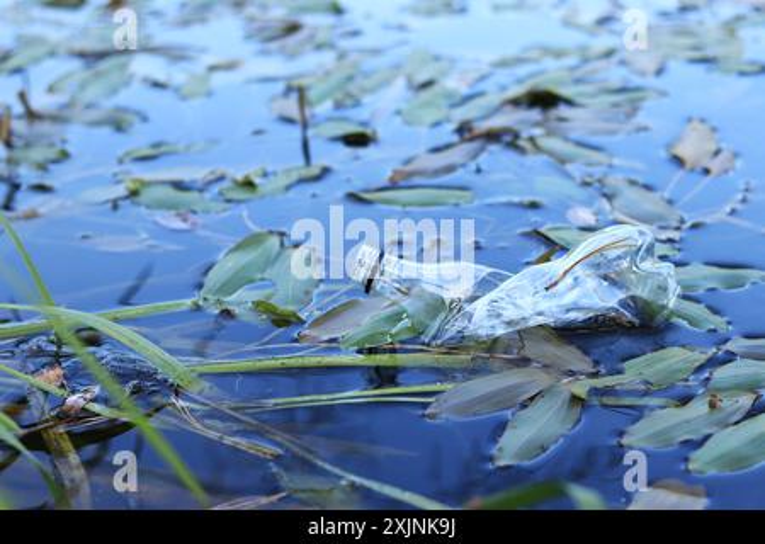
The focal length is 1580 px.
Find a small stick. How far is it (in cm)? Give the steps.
Pixel: (303, 124)
Edge pixels: (300, 85), (308, 165)
Span in the image = √((308 − 300)² + (165 − 85)²) = 80 px
Real span ≈ 7.1 cm
Distance from the camera = focal length × real span / span in the image = 1580 × 7.1 / 80 = 140.2 cm
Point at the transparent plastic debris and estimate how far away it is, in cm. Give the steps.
Pixel: (538, 289)
Edge pixels: (368, 289), (674, 283)
Span in the image = √((674 − 368)² + (289 − 283)²) = 306 px
Real span ≈ 20.0 cm
Distance from the camera = focal length × real span / span in the image = 1580 × 20.0 / 306 = 103.3 cm
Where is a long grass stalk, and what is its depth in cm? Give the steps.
Pixel: (327, 361)
Edge pixels: (191, 368), (470, 357)
Span in the image = √((470 − 191)² + (368 − 357)²) = 279 px
Real span ≈ 17.9 cm
Distance from the camera = focal length × real span / span in the image = 1580 × 17.9 / 279 = 101.4 cm
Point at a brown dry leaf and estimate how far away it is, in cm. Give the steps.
Pixel: (439, 160)
Edge pixels: (388, 179), (485, 145)
Span in the image = √((485 − 388)² + (179 − 145)²) = 103 px
Real span ≈ 8.5 cm
Distance from the camera = focal length × real span / span in the image = 1580 × 8.5 / 103 = 130.4 cm
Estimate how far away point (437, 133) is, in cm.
138.1
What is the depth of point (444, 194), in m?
1.24
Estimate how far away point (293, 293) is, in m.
1.09
